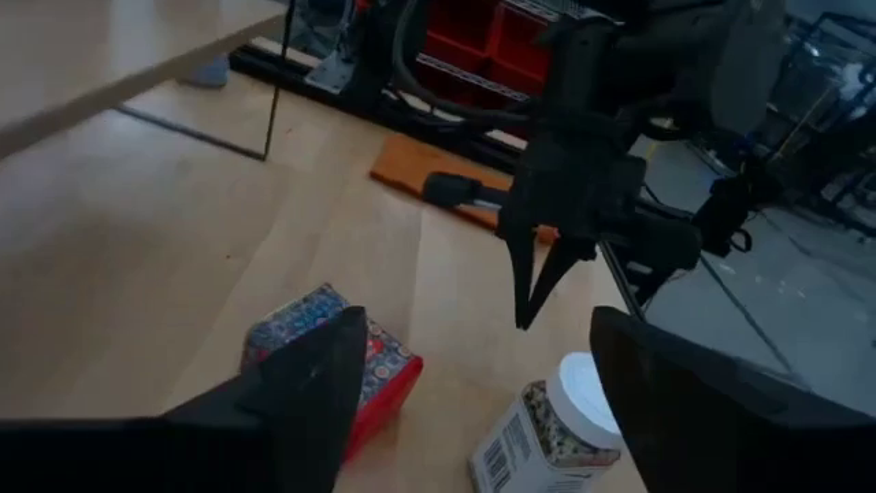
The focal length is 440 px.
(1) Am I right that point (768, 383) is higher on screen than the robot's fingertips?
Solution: no
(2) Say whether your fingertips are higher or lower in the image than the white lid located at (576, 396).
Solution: higher
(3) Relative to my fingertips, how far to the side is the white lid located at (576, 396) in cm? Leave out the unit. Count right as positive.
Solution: 5.0
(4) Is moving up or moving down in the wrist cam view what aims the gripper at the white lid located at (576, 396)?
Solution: down
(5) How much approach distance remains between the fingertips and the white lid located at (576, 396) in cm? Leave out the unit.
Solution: 6.7
